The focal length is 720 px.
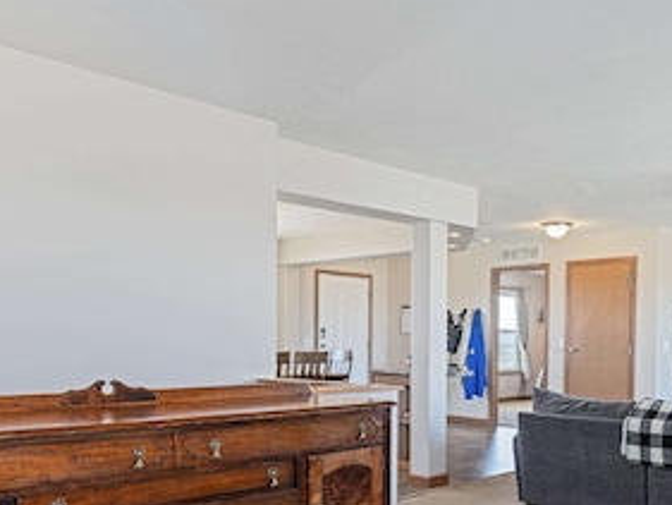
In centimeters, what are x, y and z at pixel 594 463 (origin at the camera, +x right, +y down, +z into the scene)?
(160, 130, 419)

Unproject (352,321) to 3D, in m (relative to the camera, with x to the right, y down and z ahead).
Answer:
(0.25, 0.95, 9.79)

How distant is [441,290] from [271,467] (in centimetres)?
334

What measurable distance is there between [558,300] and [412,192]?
4.09 meters

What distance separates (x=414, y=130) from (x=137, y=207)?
62.4 inches

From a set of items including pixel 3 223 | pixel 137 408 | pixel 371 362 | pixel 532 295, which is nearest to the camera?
pixel 137 408

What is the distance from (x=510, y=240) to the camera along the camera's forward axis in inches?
343

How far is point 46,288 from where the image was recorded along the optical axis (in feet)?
10.3

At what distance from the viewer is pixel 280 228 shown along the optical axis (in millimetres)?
8432

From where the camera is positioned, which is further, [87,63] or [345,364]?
[345,364]

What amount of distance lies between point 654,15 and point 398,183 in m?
2.69

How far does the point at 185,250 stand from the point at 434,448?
2785mm

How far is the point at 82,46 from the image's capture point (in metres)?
3.11

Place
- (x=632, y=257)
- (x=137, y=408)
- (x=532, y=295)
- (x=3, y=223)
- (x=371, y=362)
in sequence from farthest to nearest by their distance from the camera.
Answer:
(x=532, y=295) > (x=371, y=362) > (x=632, y=257) > (x=3, y=223) > (x=137, y=408)

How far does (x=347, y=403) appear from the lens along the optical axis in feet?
8.92

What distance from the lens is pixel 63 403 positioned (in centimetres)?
256

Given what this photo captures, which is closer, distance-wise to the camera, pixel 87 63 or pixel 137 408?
pixel 137 408

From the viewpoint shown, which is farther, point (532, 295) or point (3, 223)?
point (532, 295)

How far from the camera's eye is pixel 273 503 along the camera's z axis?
7.77ft

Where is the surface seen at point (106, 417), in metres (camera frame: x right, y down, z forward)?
(-0.67, 0.50, 2.26)

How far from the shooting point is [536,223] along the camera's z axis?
24.4 ft

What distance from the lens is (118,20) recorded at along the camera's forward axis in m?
2.86

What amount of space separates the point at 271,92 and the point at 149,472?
197 centimetres
